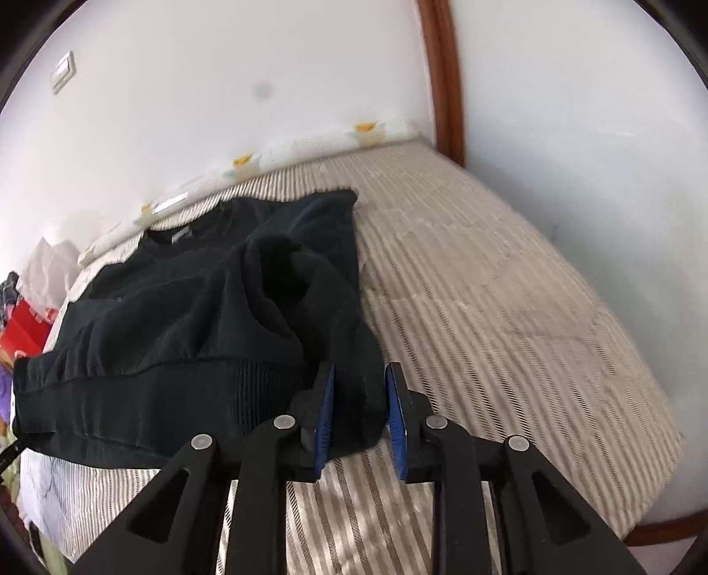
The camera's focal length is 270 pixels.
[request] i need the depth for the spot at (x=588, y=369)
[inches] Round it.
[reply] 6 inches
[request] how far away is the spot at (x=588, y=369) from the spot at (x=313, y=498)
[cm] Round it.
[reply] 21 centimeters
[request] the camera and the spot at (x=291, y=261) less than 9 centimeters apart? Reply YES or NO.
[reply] NO
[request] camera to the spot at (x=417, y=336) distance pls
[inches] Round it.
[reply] 8 inches
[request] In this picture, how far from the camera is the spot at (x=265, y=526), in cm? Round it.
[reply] 4 centimeters
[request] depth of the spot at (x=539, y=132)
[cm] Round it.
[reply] 29 centimeters
